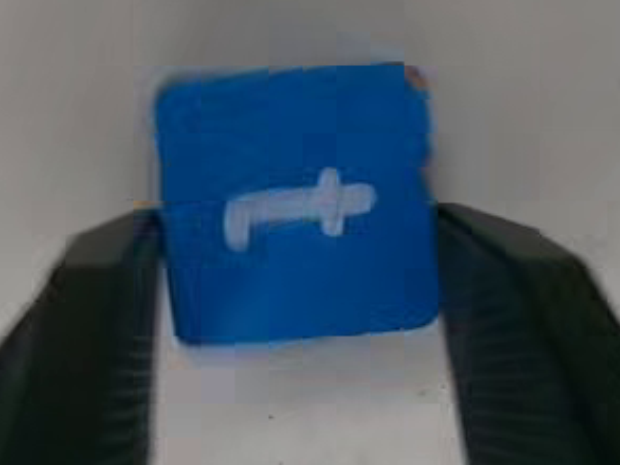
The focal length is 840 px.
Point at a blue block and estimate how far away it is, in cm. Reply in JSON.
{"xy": [299, 214], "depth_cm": 9.5}
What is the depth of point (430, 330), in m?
0.107
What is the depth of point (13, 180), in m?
0.108
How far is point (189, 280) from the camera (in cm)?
9.6
